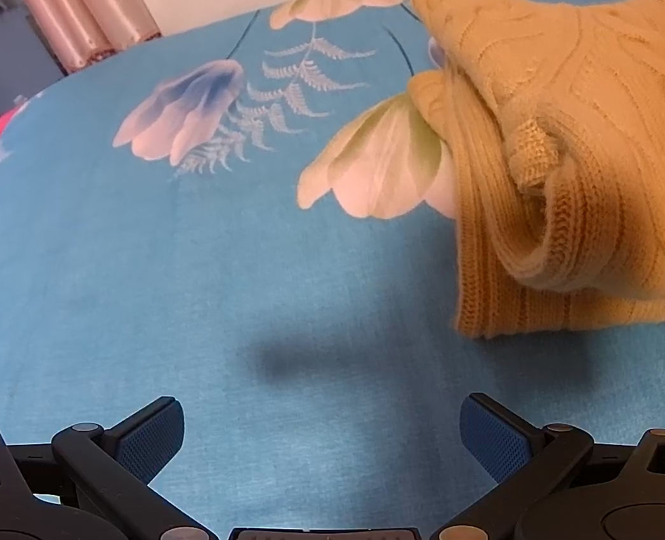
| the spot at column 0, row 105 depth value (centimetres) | 147.7 |
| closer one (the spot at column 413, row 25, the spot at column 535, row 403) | spot at column 535, row 403 |
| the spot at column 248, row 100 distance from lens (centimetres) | 38.1 |
